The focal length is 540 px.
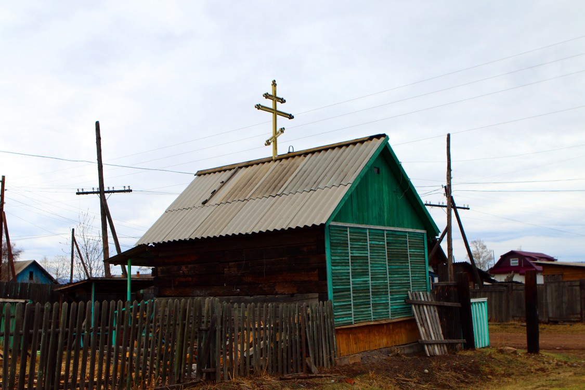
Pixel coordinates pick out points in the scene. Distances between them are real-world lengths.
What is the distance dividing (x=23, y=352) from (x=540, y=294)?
23.9 meters

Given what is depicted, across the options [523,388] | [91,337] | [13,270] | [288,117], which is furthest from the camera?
[13,270]

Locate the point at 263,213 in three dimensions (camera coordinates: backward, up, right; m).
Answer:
(-13.59, -0.46, -0.73)

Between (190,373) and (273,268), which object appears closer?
(190,373)

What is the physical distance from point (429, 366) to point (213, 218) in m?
6.68

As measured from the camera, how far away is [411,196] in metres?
16.0

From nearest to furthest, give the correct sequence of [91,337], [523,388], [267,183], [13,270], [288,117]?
[91,337] < [523,388] < [267,183] < [288,117] < [13,270]

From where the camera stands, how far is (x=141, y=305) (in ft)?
30.2

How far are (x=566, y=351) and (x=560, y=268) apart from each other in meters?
15.9

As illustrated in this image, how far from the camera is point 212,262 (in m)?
14.3

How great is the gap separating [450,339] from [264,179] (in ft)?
22.6

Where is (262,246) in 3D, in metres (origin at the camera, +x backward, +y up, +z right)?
(-13.37, -1.27, -0.75)

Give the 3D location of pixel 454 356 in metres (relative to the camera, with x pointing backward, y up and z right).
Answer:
(-14.12, -4.24, 4.24)

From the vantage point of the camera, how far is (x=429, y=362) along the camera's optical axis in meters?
13.2

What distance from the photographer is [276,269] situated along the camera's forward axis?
13.0 meters

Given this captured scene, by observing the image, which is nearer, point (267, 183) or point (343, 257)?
point (343, 257)

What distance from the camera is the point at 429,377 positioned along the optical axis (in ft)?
38.6

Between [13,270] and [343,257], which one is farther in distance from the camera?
[13,270]

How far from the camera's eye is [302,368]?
36.1 feet

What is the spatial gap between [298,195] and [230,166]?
4.94 meters

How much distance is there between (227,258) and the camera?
14008 mm

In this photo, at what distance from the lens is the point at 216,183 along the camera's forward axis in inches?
684

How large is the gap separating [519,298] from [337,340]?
17.3 metres
